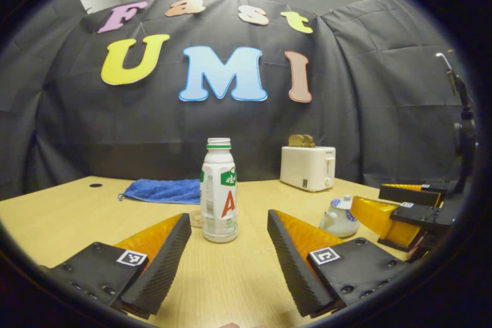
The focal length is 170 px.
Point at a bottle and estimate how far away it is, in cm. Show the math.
Location: (219, 211)
Endpoints: (200, 190), (236, 189)
Size in pixels = sqrt((236 - 200)^2 + (190 - 189)^2) = 36 px
Physical size: about 5.9 cm
Depth = focal length * physical size / size in pixels = 170 * 5.9 / 36 = 27.9 cm
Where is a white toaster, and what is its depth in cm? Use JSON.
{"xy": [308, 162], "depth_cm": 54.6}
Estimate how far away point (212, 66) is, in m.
0.63
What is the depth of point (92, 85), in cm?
56.9
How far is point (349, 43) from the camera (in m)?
0.77
